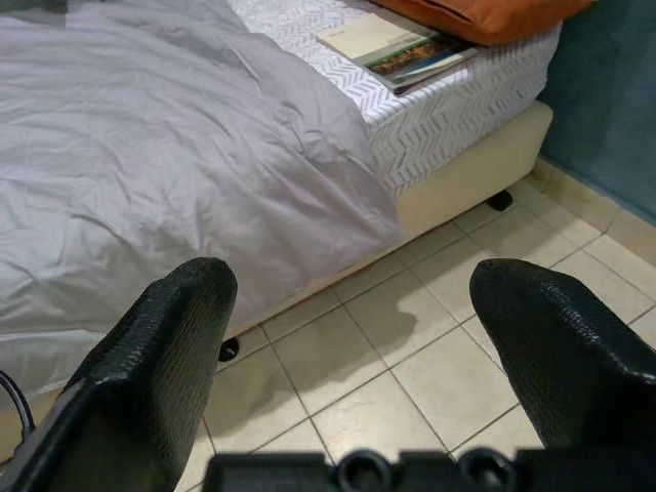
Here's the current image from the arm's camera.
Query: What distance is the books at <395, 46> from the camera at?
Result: 779 millimeters
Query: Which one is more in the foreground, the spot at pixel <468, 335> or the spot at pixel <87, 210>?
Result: The spot at pixel <87, 210>
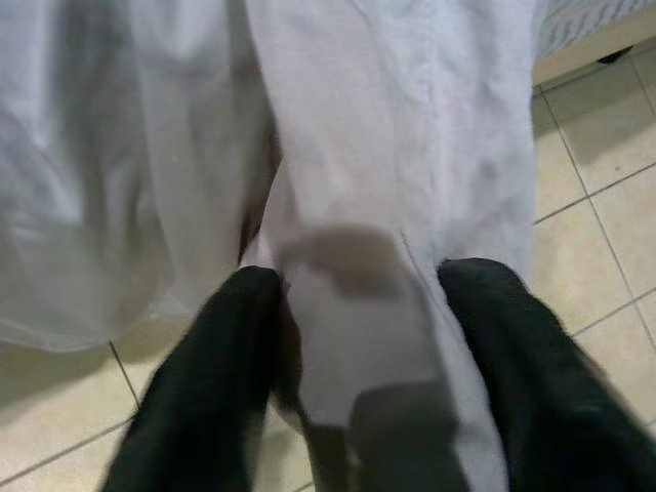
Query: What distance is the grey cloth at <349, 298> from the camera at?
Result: 80 millimeters
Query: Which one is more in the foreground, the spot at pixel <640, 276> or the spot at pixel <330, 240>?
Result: The spot at pixel <330, 240>
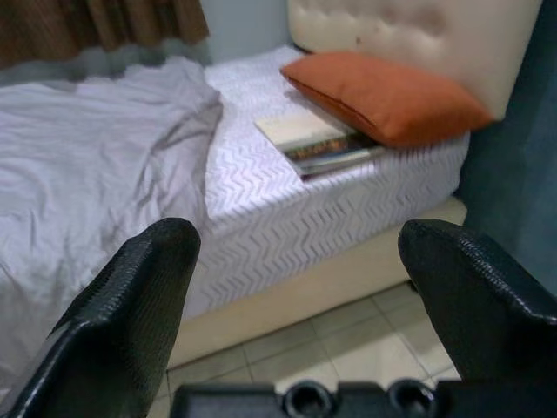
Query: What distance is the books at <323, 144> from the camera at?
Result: 732 millimeters
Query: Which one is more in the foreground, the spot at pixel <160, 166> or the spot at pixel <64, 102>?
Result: The spot at pixel <160, 166>
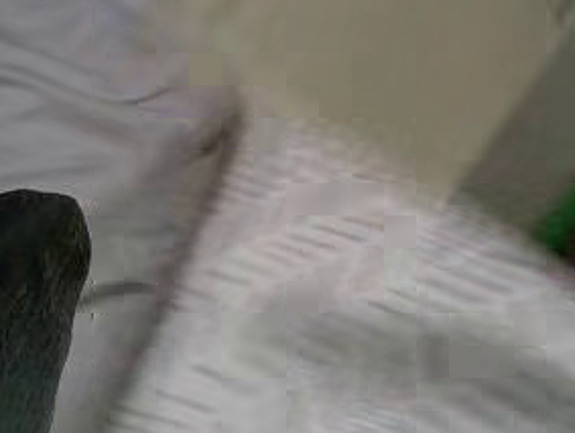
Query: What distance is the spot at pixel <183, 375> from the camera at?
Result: 454 millimeters
